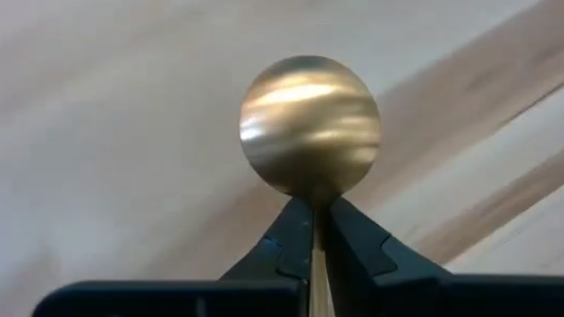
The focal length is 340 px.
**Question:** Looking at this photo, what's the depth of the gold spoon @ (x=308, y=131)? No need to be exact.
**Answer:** Its depth is about 9 centimetres.

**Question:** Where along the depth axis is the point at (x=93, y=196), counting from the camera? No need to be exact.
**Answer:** About 14 centimetres.

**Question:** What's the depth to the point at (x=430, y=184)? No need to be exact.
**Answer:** Approximately 16 centimetres.

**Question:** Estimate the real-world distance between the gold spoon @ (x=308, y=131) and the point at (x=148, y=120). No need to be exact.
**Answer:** It comes to 8 centimetres.

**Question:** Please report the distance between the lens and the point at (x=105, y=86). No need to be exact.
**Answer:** 14 centimetres or so.

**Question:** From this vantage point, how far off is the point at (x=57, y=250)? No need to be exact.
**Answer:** I'd estimate 14 centimetres.

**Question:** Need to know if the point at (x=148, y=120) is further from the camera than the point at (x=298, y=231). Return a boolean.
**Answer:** true

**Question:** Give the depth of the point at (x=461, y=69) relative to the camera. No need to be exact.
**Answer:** Around 16 centimetres.

